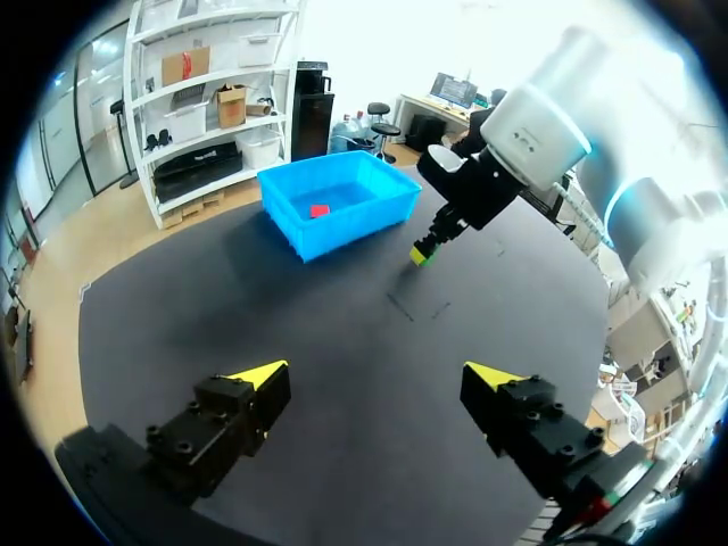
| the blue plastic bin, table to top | 7 cm |
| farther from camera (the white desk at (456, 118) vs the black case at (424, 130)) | The black case |
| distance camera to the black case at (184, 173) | 115 cm |
